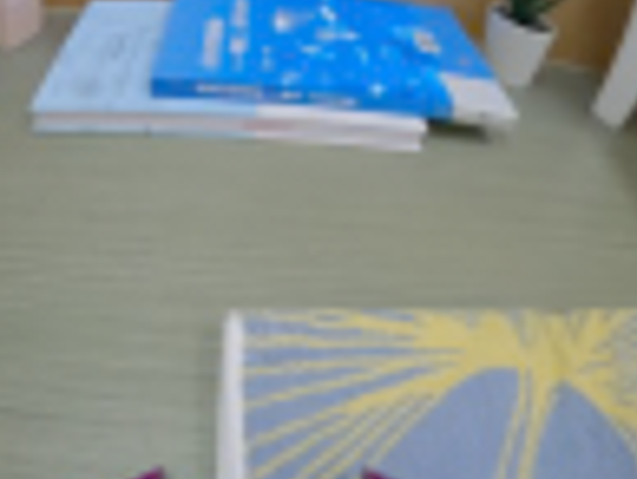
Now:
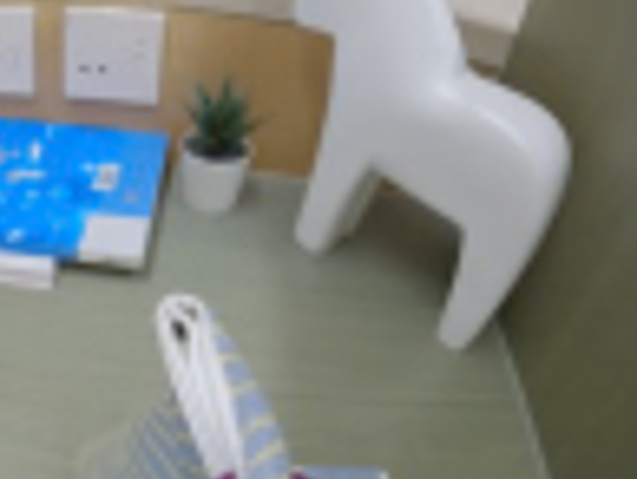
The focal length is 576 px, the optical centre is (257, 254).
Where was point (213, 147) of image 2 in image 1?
[518, 19]
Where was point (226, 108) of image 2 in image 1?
out of view
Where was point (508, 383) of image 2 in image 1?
out of view
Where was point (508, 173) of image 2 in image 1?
out of view
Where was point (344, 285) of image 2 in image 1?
out of view
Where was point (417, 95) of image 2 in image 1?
out of view
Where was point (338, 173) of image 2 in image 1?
out of view
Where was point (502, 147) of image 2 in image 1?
out of view
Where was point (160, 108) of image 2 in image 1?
out of view
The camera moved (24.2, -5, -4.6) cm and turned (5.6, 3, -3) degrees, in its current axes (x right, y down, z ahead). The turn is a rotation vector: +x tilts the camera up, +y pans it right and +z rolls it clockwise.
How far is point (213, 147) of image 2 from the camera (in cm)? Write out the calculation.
In image 1: (518, 19)
Lens distortion: too large to triangulate
Estimated depth: about 48.8 cm
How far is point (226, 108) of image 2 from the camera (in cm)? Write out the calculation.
In image 1: out of view, so can't triangulate
Estimated depth: about 46.1 cm
